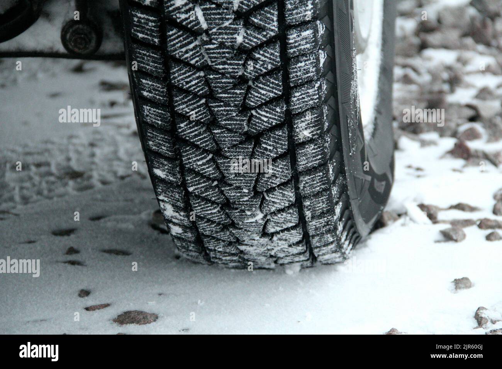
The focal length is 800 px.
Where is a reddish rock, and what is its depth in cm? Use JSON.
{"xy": [136, 317], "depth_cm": 81.0}
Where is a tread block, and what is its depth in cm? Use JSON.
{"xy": [209, 210], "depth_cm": 81.4}
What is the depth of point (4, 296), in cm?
83.7
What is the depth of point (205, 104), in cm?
75.9
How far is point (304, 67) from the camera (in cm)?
74.3
